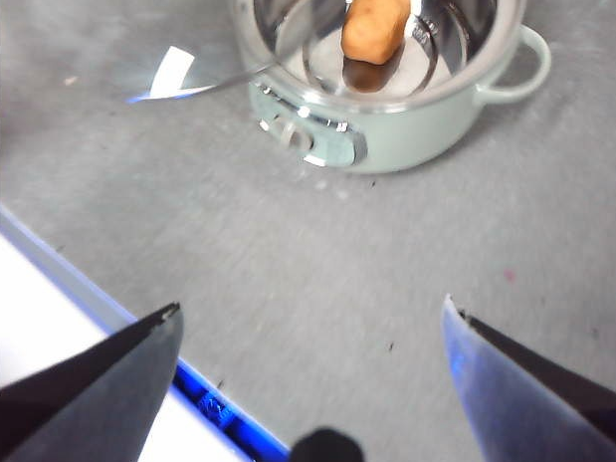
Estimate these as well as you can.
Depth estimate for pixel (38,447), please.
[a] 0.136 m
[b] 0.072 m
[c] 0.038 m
[b] 0.072 m
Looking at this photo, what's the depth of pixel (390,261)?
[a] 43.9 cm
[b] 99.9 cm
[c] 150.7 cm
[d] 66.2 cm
[a] 43.9 cm
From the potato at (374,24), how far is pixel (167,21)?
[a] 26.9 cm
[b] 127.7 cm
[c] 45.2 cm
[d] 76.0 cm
[a] 26.9 cm
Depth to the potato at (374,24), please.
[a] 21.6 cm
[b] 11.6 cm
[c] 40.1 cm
[c] 40.1 cm
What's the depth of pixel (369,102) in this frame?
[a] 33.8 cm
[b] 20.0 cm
[a] 33.8 cm
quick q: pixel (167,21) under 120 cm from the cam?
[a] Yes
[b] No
[a] Yes
